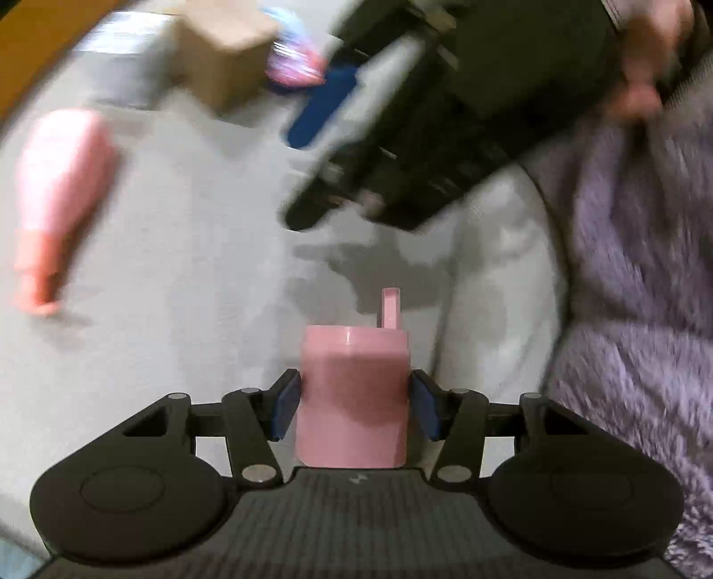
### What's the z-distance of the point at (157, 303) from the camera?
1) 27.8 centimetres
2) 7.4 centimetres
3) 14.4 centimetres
3)

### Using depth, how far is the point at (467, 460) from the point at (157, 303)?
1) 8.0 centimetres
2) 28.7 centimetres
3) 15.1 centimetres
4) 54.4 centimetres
3)

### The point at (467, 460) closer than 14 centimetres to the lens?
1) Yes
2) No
1)

